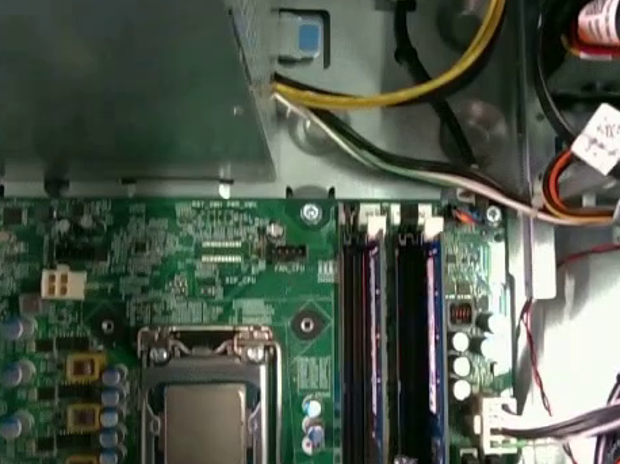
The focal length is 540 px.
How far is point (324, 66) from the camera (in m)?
0.227
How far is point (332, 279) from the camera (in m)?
0.210
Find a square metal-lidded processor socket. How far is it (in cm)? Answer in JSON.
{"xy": [207, 429], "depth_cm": 19.7}
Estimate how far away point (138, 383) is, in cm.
20.0
